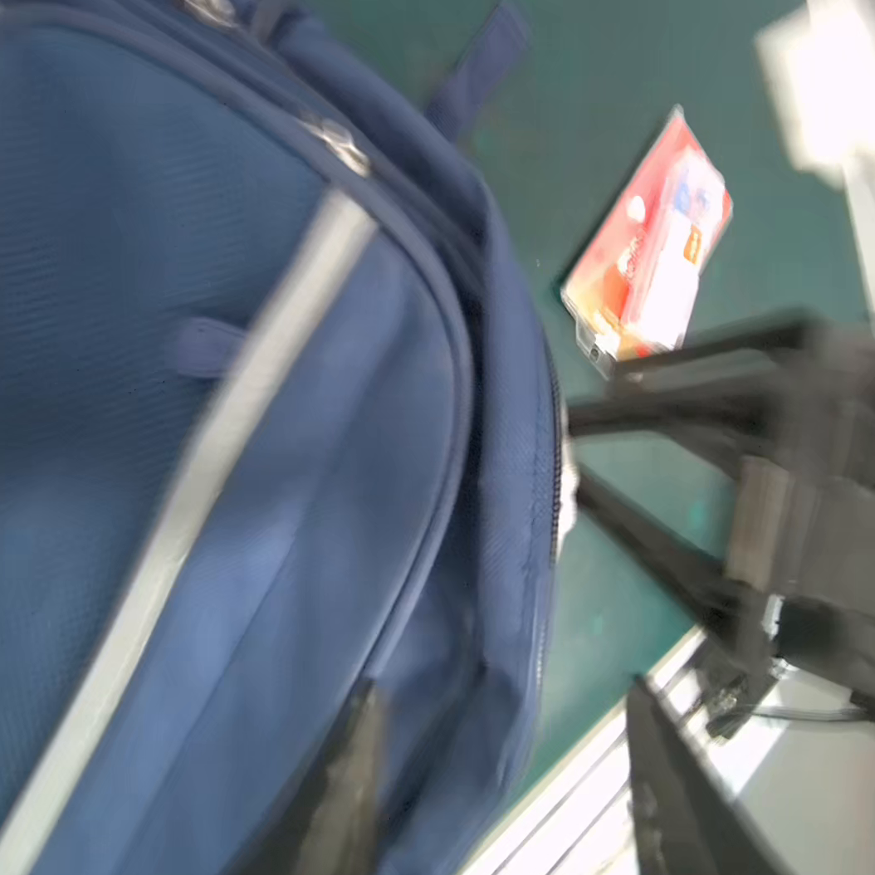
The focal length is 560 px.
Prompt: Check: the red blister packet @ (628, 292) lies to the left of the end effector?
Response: no

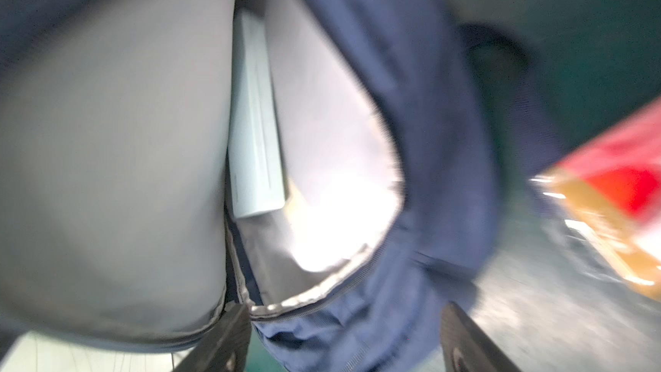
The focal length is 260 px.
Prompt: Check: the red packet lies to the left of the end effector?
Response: no

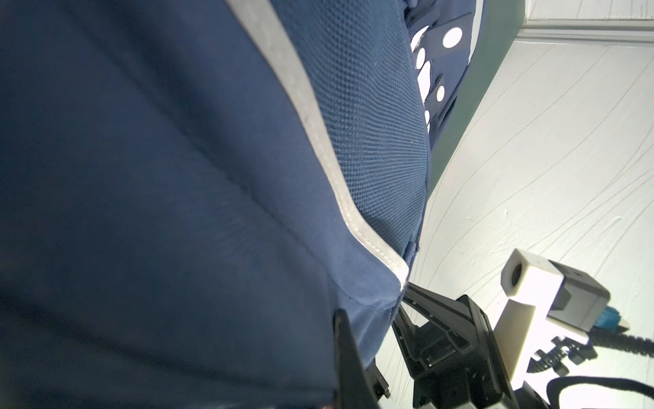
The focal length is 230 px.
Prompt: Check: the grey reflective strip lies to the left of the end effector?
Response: yes

